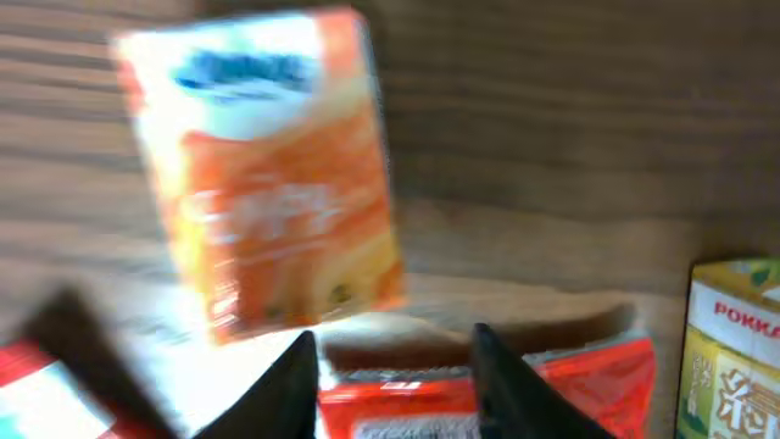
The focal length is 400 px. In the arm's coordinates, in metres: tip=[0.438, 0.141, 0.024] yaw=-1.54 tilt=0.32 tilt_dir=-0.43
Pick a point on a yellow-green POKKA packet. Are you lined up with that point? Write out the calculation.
Yellow-green POKKA packet: at (737, 355)
Spot straight below the gripper: (370, 310)
Gap right in the picture ≈ 0.116 m
Gap up in the picture ≈ -0.014 m
Picture right, in the arm's axes = (cos(yaw), sin(yaw)) = (cos(-1.54), sin(-1.54)) = (0.031, -1.000)
Picture up, in the arm's axes = (-sin(yaw), cos(yaw)) = (1.000, 0.031)
Move = gap right · picture right + gap up · picture up = 0.116 · (0.031, -1.000) + (-0.014) · (1.000, 0.031) = (-0.010, -0.116) m
Target = tip + move = (0.438, 0.141) + (-0.010, -0.116) = (0.428, 0.025) m
Distance to move = √((-0.010)² + (-0.116)²) = 0.116 m
Lined up (within 0.02 m)? 0.116 ≥ 0.02, so no
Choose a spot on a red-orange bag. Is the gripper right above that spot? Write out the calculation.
Red-orange bag: at (427, 400)
Spot straight below the gripper: (370, 310)
Gap right in the picture ≈ 0.015 m
Gap up in the picture ≈ -0.023 m
Picture right, in the arm's axes = (cos(yaw), sin(yaw)) = (cos(-1.54), sin(-1.54)) = (0.031, -1.000)
Picture up, in the arm's axes = (-sin(yaw), cos(yaw)) = (1.000, 0.031)
Move = gap right · picture right + gap up · picture up = 0.015 · (0.031, -1.000) + (-0.023) · (1.000, 0.031) = (-0.023, -0.016) m
Target = tip + move = (0.438, 0.141) + (-0.023, -0.016) = (0.415, 0.125) m
Distance to move = √((-0.023)² + (-0.016)²) = 0.028 m
Lined up (within 0.02 m)? 0.028 ≥ 0.02, so no
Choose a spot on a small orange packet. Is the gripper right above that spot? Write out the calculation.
Small orange packet: at (274, 172)
Spot straight below the gripper: (370, 310)
Gap right in the picture ≈ -0.026 m
Gap up in the picture ≈ 0.045 m
Picture right, in the arm's axes = (cos(yaw), sin(yaw)) = (cos(-1.54), sin(-1.54)) = (0.031, -1.000)
Picture up, in the arm's axes = (-sin(yaw), cos(yaw)) = (1.000, 0.031)
Move = gap right · picture right + gap up · picture up = -0.026 · (0.031, -1.000) + 0.045 · (1.000, 0.031) = (0.044, 0.027) m
Target = tip + move = (0.438, 0.141) + (0.044, 0.027) = (0.482, 0.168) m
Distance to move = √(0.044² + 0.027²) = 0.052 m
Lined up (within 0.02 m)? 0.052 ≥ 0.02, so no
